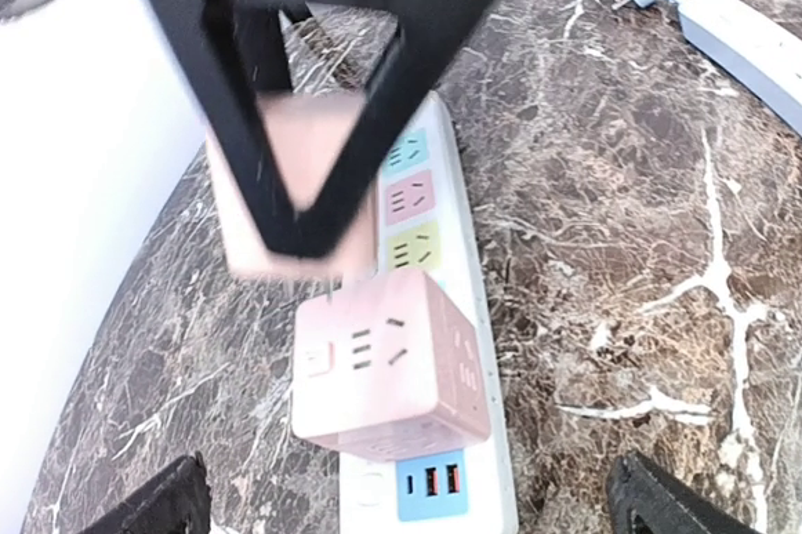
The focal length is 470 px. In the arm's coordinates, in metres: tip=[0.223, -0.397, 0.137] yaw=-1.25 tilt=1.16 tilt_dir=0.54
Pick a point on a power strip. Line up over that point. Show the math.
Power strip: at (447, 504)
Going straight down, the gripper lands at: (545, 517)
Error right in the image: about -0.034 m
Error up in the image: about 0.008 m
Image right, in the arm's axes = (cos(yaw), sin(yaw)) = (cos(-1.25), sin(-1.25)) = (0.315, -0.949)
Image up, in the arm's axes = (-sin(yaw), cos(yaw)) = (0.949, 0.315)
Move = error right * image right + error up * image up = -0.034 * (0.315, -0.949) + 0.008 * (0.949, 0.315) = (-0.003, 0.035) m
Target = tip + move = (0.223, -0.397) + (-0.003, 0.035) = (0.220, -0.362) m
Distance to move = sqrt((-0.003)^2 + 0.035^2) = 0.035 m
Lined up to begin with (within 0.02 m)? 0.035 >= 0.02, so no
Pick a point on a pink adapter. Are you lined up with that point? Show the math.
Pink adapter: at (385, 359)
Going straight down, the gripper lands at: (545, 517)
Error right in the image: about -0.030 m
Error up in the image: about 0.053 m
Image right, in the arm's axes = (cos(yaw), sin(yaw)) = (cos(-1.25), sin(-1.25)) = (0.315, -0.949)
Image up, in the arm's axes = (-sin(yaw), cos(yaw)) = (0.949, 0.315)
Move = error right * image right + error up * image up = -0.030 * (0.315, -0.949) + 0.053 * (0.949, 0.315) = (0.041, 0.045) m
Target = tip + move = (0.223, -0.397) + (0.041, 0.045) = (0.264, -0.352) m
Distance to move = sqrt(0.041^2 + 0.045^2) = 0.061 m
Lined up (within 0.02 m)? 0.061 >= 0.02, so no
